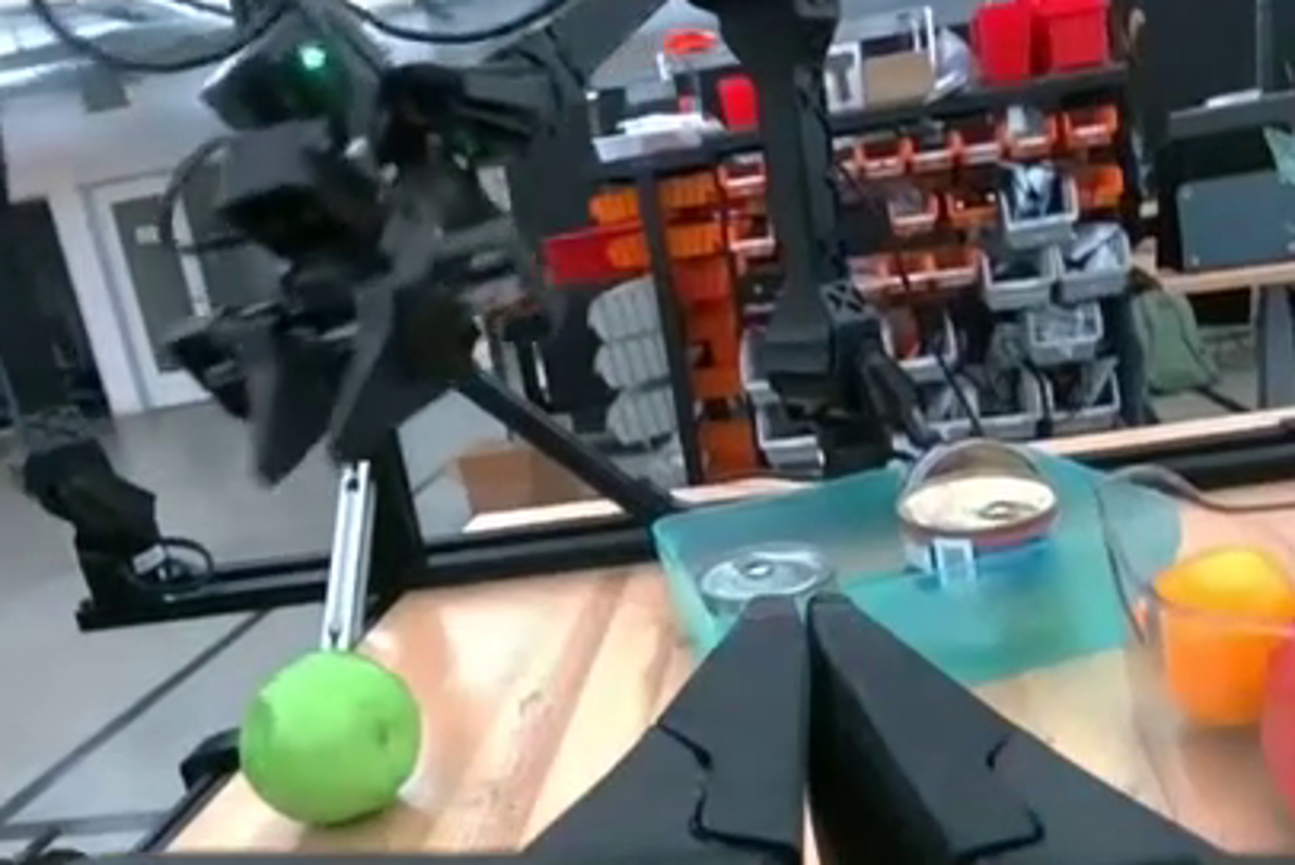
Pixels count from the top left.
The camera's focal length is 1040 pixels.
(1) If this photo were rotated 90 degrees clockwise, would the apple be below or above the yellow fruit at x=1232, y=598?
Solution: above
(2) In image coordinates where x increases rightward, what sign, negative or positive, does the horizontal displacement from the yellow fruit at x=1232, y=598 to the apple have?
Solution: negative
